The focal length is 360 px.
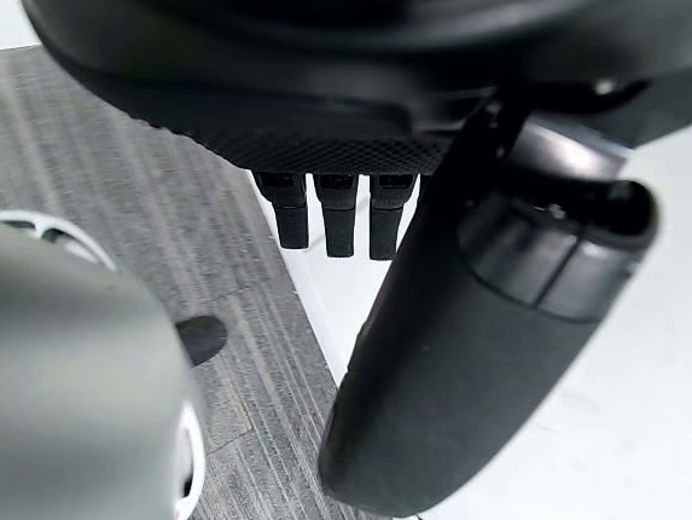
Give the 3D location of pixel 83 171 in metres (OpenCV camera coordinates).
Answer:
(-0.404, -0.136, 0.585)

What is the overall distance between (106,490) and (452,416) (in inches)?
4.55

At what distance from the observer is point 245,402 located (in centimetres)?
58.5

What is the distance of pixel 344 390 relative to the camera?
0.236ft

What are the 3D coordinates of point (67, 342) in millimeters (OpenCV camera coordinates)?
(-94, 28, 125)

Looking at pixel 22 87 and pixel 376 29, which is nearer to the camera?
pixel 376 29

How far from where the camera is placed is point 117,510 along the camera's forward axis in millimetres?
118

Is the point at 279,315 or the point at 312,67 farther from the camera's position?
the point at 279,315

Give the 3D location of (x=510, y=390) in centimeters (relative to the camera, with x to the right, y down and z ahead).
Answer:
(2.7, 2.1, 5.7)

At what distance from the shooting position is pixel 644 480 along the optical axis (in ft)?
0.593

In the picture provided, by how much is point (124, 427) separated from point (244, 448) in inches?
19.81

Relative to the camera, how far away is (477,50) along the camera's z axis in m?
0.044

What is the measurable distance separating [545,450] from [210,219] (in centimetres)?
57.1

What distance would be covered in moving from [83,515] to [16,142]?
0.674 m

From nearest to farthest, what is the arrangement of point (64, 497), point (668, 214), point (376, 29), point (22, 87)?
point (376, 29) < point (64, 497) < point (668, 214) < point (22, 87)

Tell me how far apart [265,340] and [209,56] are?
60.1 cm

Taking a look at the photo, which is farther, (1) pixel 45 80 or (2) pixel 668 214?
(1) pixel 45 80

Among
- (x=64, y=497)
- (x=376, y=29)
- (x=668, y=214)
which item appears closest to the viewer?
(x=376, y=29)

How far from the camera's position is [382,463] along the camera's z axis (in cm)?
7.0

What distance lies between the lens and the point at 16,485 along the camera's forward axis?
0.079m

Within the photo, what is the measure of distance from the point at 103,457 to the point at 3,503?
0.038 meters

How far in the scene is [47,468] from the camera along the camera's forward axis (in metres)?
0.089

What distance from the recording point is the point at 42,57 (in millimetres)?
587
